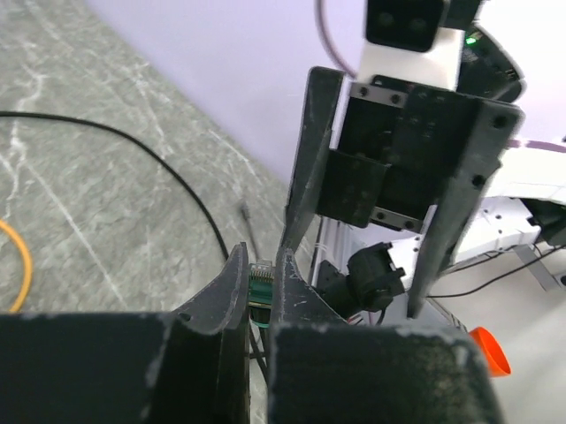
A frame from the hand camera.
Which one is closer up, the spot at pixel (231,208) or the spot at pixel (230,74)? The spot at pixel (231,208)
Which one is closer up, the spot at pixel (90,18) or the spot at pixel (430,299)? The spot at pixel (90,18)
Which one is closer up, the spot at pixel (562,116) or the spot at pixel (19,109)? The spot at pixel (19,109)
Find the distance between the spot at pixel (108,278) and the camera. Approx. 37.0cm
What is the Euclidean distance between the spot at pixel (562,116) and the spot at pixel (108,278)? Approx. 78.6cm
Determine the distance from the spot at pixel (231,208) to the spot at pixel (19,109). Approx. 31.3cm
